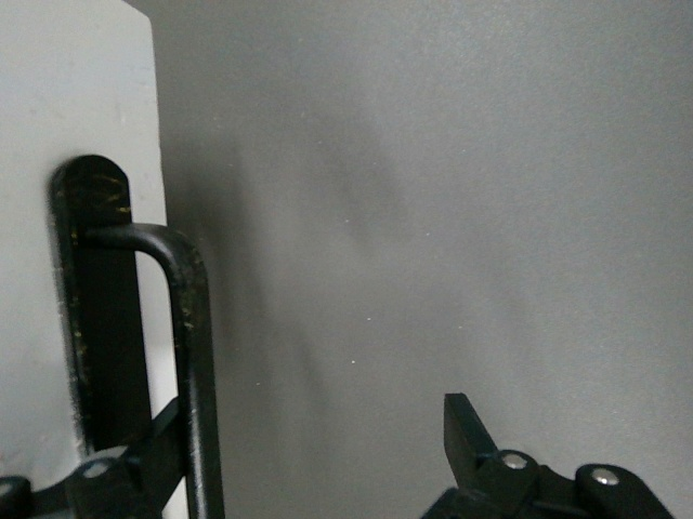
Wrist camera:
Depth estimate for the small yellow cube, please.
I can't spot any small yellow cube.
